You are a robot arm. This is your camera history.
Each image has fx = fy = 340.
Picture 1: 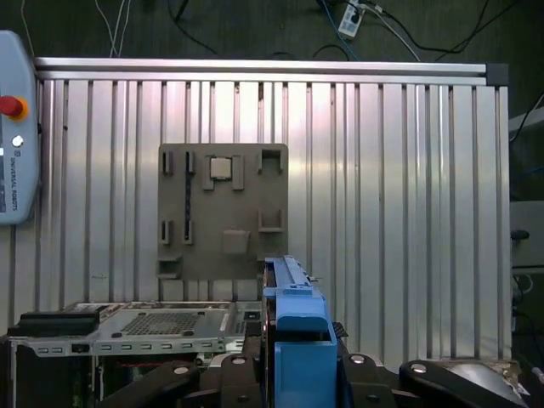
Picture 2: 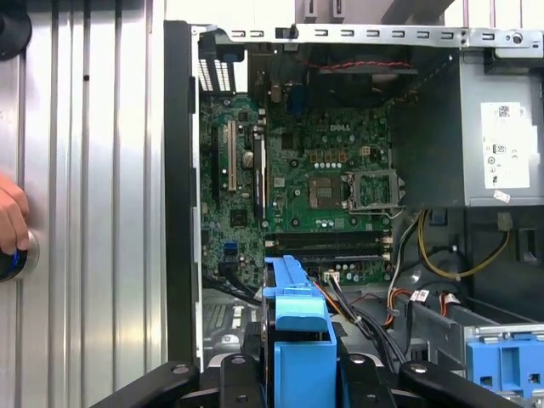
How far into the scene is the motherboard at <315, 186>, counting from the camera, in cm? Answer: 43.1
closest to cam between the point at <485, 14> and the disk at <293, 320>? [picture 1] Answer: disk at <293, 320>
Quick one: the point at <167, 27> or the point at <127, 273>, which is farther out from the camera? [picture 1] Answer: point at <167, 27>
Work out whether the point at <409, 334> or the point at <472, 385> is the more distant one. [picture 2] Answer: point at <409, 334>
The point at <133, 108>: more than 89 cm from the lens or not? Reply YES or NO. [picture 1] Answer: NO
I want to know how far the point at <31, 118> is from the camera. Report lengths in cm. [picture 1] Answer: 50.8
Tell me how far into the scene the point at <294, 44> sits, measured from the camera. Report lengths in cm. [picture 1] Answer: 141.6
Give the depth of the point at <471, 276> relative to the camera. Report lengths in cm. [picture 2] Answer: 43.1
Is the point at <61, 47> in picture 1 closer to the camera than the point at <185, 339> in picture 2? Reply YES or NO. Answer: NO
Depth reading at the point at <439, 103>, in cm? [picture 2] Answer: 33.5
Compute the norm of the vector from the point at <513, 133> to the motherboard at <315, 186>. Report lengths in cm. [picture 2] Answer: 21.1
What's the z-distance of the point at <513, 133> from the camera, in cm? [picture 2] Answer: 30.2
